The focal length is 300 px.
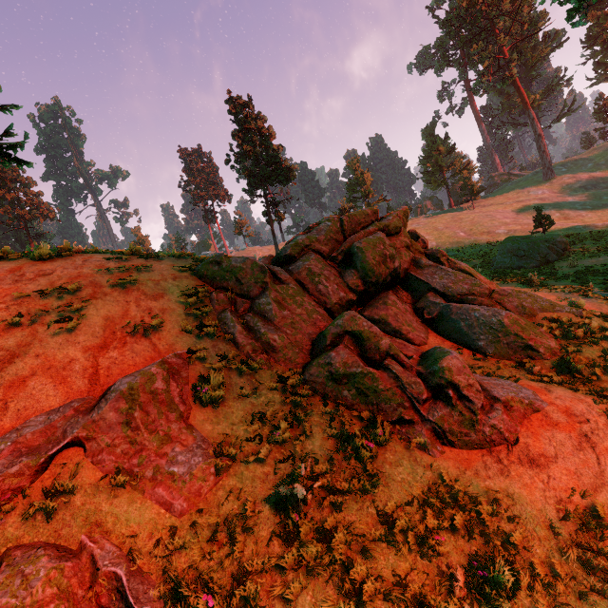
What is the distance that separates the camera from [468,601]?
426cm

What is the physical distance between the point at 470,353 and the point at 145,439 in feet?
28.3

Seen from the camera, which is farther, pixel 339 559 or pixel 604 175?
pixel 604 175

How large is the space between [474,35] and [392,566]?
7740cm

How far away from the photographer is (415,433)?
20.7 ft

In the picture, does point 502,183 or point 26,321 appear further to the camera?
point 502,183

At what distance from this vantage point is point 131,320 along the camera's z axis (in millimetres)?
6781

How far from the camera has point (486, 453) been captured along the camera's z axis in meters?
5.98

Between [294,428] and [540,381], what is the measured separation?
6314 mm

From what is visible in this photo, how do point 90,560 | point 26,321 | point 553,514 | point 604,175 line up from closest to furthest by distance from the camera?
point 90,560 < point 553,514 < point 26,321 < point 604,175

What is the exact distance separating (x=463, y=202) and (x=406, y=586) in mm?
59313

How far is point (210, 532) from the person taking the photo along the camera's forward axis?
14.9 ft

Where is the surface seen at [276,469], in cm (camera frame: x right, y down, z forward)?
(-48, 291, 534)

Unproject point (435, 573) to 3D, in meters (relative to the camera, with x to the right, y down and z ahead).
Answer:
(1.95, 4.00, 4.52)

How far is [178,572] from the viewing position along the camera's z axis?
4.17 metres

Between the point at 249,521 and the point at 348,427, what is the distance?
8.06 ft

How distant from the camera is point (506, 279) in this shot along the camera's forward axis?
20.2m

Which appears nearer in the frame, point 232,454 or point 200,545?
point 200,545

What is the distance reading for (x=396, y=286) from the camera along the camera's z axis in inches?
467

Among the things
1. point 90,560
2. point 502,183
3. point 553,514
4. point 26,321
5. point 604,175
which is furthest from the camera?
point 502,183

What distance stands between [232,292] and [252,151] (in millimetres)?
34190

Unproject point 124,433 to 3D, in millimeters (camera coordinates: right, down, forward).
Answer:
(-2934, 2124, 4980)

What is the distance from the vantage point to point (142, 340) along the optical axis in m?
6.49
